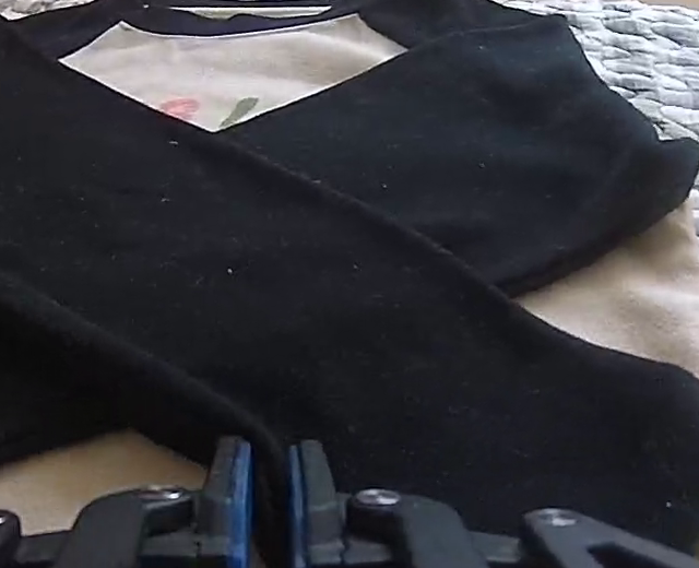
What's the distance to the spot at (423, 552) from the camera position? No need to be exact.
roughly 8 centimeters
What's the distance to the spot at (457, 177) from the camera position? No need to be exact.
roughly 26 centimeters
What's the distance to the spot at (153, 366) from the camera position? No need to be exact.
roughly 19 centimeters
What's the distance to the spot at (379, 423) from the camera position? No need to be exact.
roughly 18 centimeters
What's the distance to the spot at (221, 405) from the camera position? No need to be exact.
roughly 18 centimeters
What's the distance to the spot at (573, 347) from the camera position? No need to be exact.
roughly 19 centimeters
